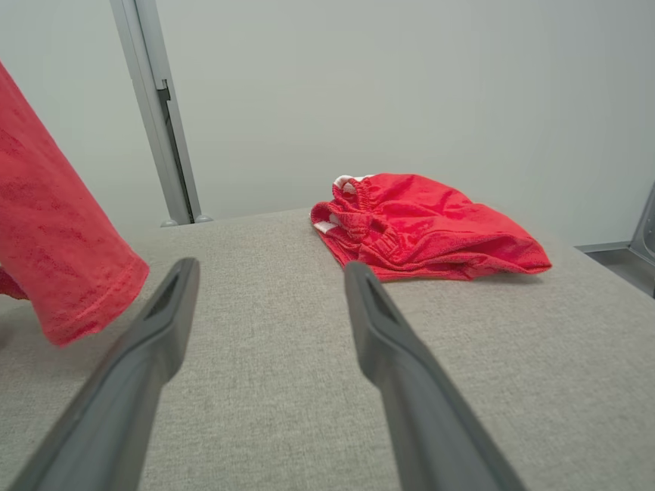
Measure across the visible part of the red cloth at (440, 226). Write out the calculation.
Physical size ≈ 17.1 cm
Edge pixels: (315, 227), (519, 226)
Size in pixels = √((519 - 315)² + (227 - 226)²) = 204 px
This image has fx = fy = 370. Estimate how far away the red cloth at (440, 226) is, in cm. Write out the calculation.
Distance from the camera = focal length × physical size / size in pixels = 370 × 17.1 / 204 = 31.0 cm
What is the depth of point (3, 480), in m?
0.186
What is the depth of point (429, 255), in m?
0.286
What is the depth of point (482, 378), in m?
0.211
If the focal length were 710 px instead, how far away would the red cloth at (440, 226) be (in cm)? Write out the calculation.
Distance from the camera = focal length × physical size / size in pixels = 710 × 17.1 / 204 = 59.5 cm
